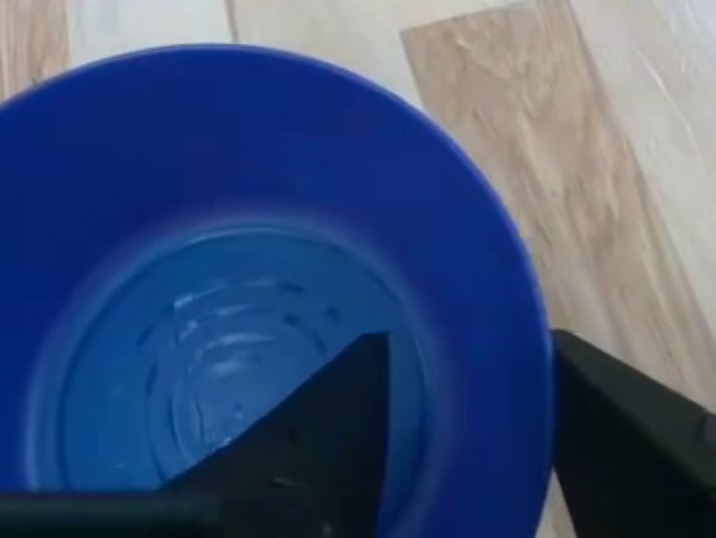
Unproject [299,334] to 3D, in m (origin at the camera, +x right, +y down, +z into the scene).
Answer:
(-0.011, 0.013, 0.129)

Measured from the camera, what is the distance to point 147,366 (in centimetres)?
12.9

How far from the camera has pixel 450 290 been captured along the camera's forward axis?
0.11 metres

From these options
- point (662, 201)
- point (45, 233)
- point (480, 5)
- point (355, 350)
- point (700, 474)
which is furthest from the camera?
point (480, 5)

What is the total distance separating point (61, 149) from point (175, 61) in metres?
0.02

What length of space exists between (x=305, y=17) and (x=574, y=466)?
13.7 cm

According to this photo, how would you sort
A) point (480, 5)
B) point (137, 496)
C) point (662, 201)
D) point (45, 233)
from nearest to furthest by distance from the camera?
1. point (137, 496)
2. point (45, 233)
3. point (662, 201)
4. point (480, 5)

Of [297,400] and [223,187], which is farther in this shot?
[223,187]

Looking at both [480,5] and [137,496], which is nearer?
[137,496]

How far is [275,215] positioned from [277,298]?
0.053 feet

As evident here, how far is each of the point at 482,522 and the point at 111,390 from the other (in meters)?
0.07

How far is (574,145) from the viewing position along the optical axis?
0.15 meters

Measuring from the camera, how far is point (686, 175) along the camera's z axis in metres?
0.15

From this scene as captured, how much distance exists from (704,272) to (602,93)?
51 millimetres

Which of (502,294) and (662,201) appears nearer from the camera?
(502,294)

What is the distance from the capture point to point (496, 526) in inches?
3.72

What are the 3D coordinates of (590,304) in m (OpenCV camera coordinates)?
(0.052, 0.008, 0.143)

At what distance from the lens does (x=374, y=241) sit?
4.79 inches

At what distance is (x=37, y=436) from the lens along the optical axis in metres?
0.12

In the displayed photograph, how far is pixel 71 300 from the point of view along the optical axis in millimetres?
126

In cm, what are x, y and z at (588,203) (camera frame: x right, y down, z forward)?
(5.5, -1.5, 15.0)

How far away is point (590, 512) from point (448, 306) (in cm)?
4.2

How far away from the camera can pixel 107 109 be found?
0.363 feet
